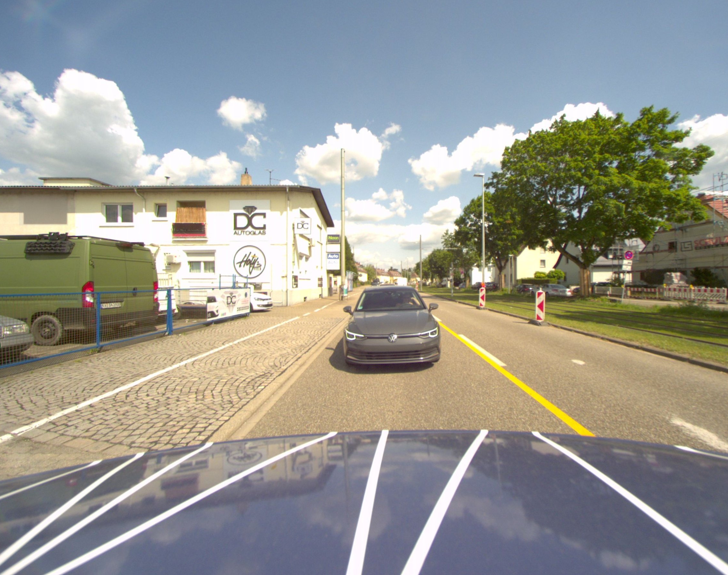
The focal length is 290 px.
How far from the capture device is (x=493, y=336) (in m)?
8.27

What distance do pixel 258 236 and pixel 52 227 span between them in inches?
497

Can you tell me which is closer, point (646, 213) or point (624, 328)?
point (624, 328)

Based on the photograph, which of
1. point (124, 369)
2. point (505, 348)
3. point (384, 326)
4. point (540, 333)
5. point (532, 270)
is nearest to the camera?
point (384, 326)

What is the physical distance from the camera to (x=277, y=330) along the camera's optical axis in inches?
396

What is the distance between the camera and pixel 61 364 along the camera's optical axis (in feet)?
20.3

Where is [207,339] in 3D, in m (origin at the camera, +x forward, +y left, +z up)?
(8.64, 4.34, -1.46)

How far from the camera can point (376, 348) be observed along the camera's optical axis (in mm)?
4806

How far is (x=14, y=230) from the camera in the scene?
1963cm

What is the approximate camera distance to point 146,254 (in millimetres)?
8893

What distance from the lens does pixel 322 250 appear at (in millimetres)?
26515

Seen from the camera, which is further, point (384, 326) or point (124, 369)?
point (124, 369)

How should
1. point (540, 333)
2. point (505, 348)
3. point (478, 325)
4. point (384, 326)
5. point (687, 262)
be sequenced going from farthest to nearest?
point (687, 262)
point (478, 325)
point (540, 333)
point (505, 348)
point (384, 326)

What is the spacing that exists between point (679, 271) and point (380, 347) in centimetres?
3795

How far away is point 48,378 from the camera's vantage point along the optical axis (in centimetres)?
540

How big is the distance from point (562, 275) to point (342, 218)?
118 ft

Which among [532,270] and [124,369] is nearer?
[124,369]

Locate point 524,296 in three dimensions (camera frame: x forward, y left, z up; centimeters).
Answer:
(2799, -1602, -86)

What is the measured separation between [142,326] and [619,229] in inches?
1114

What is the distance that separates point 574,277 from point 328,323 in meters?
46.2

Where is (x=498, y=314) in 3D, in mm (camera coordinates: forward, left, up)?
(14165, -6770, -1360)

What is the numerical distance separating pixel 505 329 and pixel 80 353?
11347mm

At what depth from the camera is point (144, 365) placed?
607 centimetres
